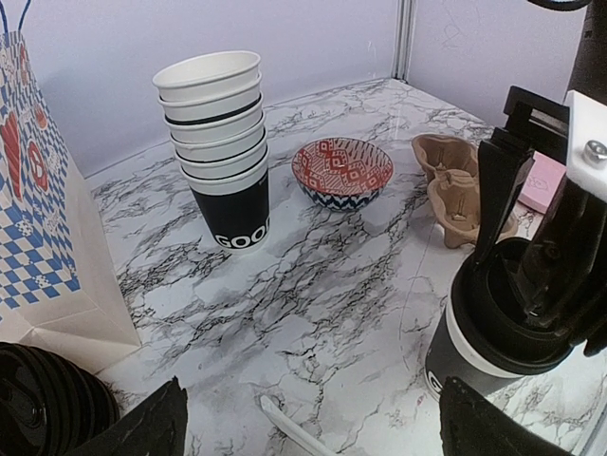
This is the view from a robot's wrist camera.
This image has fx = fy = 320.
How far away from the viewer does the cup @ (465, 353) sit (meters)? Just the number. 0.160
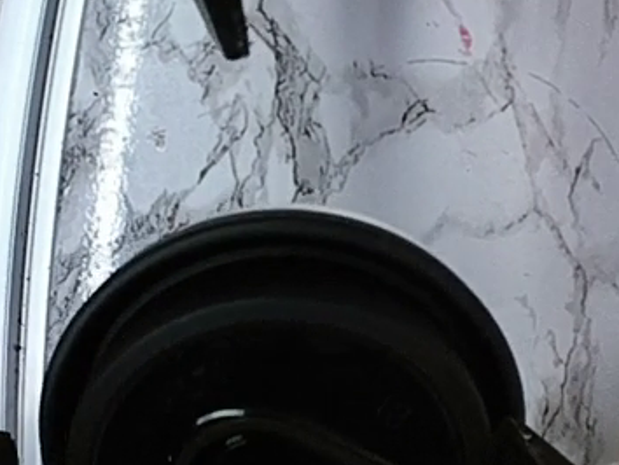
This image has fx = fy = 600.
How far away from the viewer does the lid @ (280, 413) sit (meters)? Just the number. 0.090
